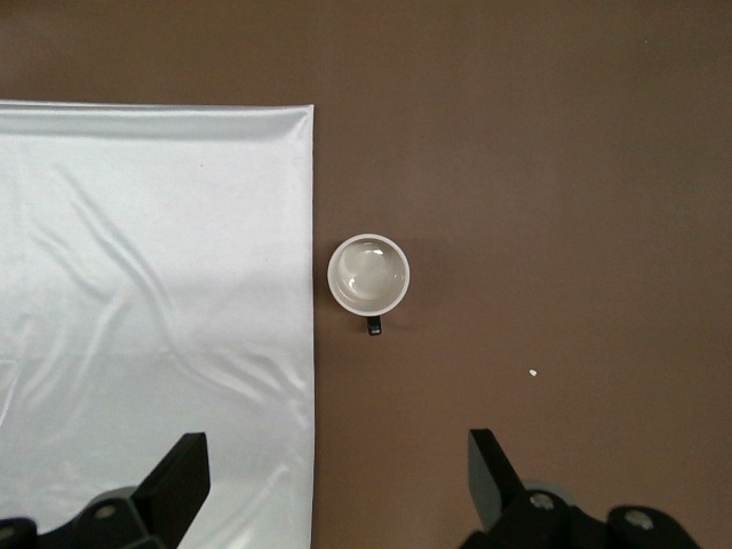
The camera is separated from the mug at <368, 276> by 59.7 centimeters.
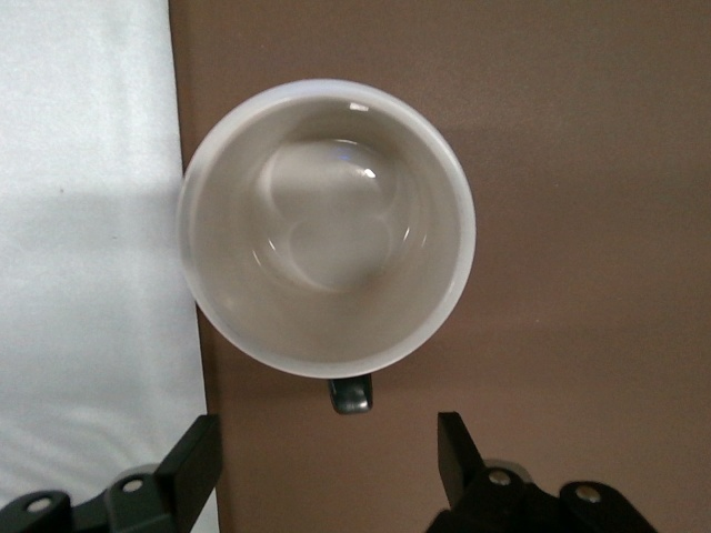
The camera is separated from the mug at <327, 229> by 22.1 centimeters.
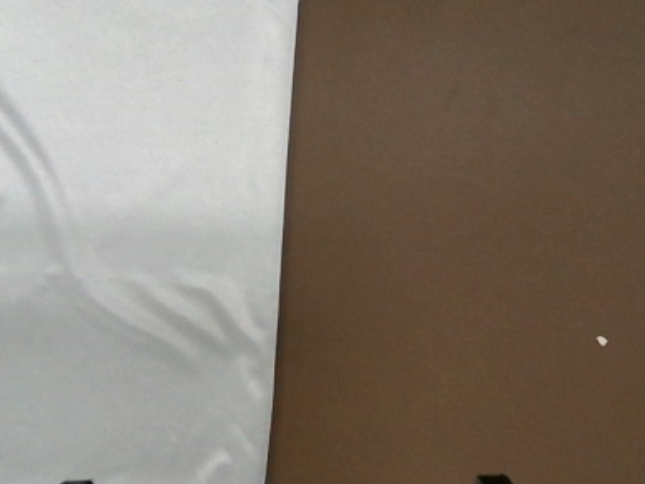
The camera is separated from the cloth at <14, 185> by 57.6 centimeters.
